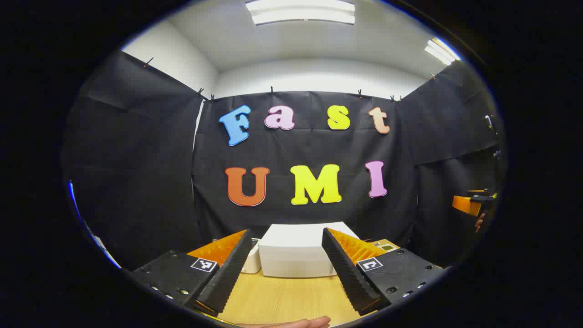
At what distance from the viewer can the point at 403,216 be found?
2.620 feet

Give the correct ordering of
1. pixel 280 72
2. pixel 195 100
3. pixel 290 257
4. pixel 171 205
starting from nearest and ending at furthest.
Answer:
1. pixel 290 257
2. pixel 171 205
3. pixel 195 100
4. pixel 280 72

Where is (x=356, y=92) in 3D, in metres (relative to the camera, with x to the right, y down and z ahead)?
(0.600, -0.750, 1.030)

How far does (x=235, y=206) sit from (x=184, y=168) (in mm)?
442

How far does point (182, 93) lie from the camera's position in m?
0.717

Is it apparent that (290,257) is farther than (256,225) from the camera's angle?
No

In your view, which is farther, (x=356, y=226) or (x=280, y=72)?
(x=280, y=72)

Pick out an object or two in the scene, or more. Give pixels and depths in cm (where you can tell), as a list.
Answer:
- wooden table [282, 295]
- white microwave [300, 251]: 44.3 cm

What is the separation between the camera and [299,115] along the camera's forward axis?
0.974 meters

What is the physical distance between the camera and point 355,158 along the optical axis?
0.927 metres

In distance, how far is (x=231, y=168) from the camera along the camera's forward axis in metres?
0.918

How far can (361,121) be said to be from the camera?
0.962 metres

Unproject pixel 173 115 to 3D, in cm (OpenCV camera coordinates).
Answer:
(-76.9, -38.5, 68.2)

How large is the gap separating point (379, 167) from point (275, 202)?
768mm

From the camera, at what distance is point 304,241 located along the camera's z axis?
1.573 ft

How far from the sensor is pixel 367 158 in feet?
3.029

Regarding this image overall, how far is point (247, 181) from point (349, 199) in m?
0.682

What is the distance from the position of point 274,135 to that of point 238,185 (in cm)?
44.4
